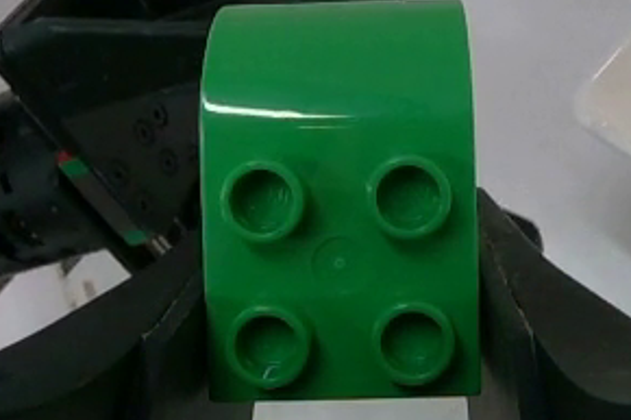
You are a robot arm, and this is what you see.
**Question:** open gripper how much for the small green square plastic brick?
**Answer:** Roughly 3.2 centimetres.

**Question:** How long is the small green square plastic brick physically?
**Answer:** I'd guess 4.8 centimetres.

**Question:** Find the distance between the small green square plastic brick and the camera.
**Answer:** The camera is 10.0 centimetres from the small green square plastic brick.

